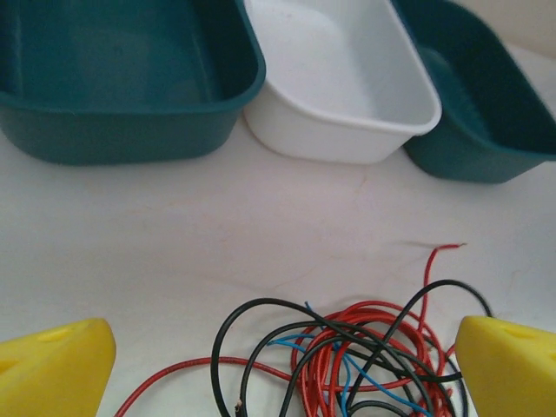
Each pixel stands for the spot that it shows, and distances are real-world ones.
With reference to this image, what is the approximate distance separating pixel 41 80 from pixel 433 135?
1.013 ft

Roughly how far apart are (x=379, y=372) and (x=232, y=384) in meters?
0.096

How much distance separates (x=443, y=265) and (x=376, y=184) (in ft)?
0.287

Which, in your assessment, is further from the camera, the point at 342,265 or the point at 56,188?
the point at 342,265

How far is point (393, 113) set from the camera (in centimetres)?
32.8

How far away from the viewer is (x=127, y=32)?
0.280 metres

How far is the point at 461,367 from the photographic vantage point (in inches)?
3.60

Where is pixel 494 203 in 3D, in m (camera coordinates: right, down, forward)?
(0.225, -0.004, 0.353)

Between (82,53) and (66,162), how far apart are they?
0.105 metres

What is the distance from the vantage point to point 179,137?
0.203m

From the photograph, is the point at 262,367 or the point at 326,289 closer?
the point at 262,367

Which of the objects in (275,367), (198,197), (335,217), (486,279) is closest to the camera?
(275,367)

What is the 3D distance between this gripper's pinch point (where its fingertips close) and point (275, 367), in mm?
117

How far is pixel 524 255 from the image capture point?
0.328 metres

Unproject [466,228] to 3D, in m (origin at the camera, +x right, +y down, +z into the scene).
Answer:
(0.176, 0.019, 0.318)

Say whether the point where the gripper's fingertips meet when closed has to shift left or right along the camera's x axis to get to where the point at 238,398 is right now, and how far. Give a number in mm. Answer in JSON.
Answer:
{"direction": "left", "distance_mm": 23}

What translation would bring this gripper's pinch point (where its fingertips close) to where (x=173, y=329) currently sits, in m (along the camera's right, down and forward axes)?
(-0.059, 0.032, 0.093)

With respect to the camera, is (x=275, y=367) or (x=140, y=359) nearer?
(x=140, y=359)

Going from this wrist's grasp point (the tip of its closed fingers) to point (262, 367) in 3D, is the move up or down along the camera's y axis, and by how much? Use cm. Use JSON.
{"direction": "down", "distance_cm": 5.4}

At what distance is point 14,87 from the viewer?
217 millimetres

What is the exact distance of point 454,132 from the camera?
287 mm

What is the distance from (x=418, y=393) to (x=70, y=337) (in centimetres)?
21.2

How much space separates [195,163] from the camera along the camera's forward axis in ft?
0.803

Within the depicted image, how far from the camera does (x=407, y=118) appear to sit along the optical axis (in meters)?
0.309

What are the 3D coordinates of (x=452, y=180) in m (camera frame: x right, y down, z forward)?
(0.176, -0.028, 0.345)

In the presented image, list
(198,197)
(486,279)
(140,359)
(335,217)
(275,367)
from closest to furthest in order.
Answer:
(140,359)
(275,367)
(198,197)
(335,217)
(486,279)

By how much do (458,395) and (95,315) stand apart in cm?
23.4
